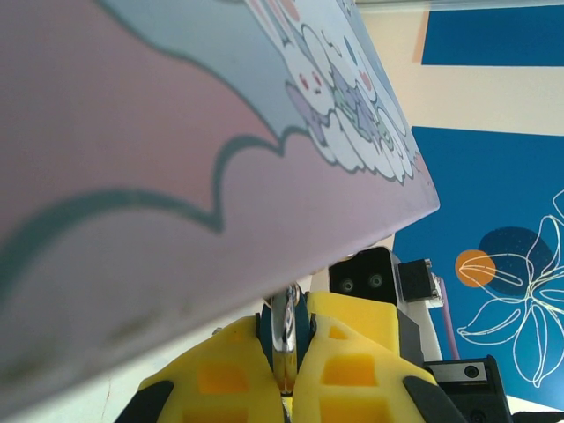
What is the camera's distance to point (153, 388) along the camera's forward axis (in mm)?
60

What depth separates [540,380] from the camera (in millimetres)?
524

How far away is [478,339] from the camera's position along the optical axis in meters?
0.56

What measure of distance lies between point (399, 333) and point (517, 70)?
617 millimetres

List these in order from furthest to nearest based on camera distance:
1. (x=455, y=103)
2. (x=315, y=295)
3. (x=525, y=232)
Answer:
(x=455, y=103), (x=525, y=232), (x=315, y=295)

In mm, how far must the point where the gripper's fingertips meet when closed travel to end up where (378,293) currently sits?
121

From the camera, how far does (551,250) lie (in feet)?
1.74

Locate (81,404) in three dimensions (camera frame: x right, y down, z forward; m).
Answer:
(-0.100, 0.097, 0.169)

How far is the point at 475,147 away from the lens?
0.57 m

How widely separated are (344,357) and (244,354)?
0.068 ft

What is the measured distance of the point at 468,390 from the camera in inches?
6.11

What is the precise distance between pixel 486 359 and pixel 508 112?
53.7 cm

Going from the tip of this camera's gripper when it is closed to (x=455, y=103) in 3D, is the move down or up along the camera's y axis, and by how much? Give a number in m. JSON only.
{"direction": "up", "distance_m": 0.216}

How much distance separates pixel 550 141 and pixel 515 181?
79mm

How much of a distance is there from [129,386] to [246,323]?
0.521 ft

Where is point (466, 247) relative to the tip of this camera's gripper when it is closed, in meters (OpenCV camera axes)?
(0.302, 0.027, 0.476)

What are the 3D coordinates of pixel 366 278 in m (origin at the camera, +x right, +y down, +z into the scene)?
(0.050, 0.041, 0.208)

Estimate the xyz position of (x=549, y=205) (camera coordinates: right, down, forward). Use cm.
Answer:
(41.7, -0.6, 53.6)

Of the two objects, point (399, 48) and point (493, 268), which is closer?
point (493, 268)

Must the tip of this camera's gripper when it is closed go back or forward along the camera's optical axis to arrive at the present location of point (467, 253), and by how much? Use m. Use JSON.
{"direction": "forward", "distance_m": 0.475}

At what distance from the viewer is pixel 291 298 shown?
0.250ft

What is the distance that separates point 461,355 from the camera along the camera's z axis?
56.1 centimetres

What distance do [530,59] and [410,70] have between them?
0.606ft

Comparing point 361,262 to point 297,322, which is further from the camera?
point 361,262

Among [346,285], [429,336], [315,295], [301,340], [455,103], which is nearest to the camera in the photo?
[301,340]

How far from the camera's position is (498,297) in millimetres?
550

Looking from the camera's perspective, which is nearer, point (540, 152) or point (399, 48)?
point (540, 152)
